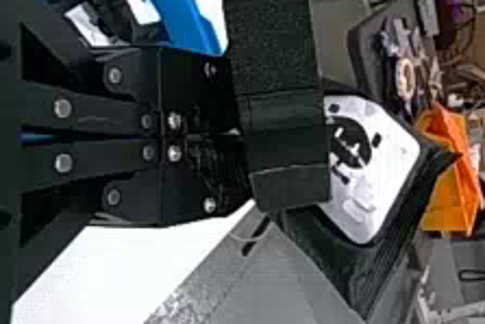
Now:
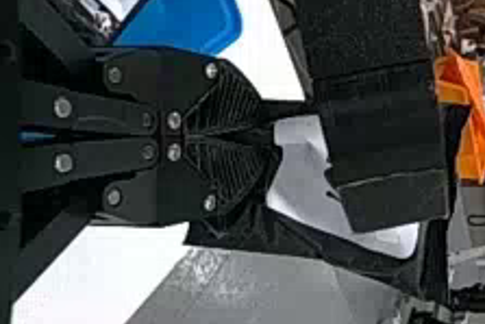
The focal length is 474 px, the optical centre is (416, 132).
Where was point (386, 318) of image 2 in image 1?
out of view
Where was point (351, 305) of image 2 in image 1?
out of view
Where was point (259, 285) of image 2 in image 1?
out of view
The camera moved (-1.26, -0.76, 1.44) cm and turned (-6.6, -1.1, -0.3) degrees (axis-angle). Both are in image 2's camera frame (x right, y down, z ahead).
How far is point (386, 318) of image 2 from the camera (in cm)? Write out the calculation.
Same point in image 1: out of view, so can't triangulate
Estimated depth ≈ 278.5 cm
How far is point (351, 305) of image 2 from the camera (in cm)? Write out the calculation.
Same point in image 1: out of view, so can't triangulate
Estimated depth ≈ 248.1 cm
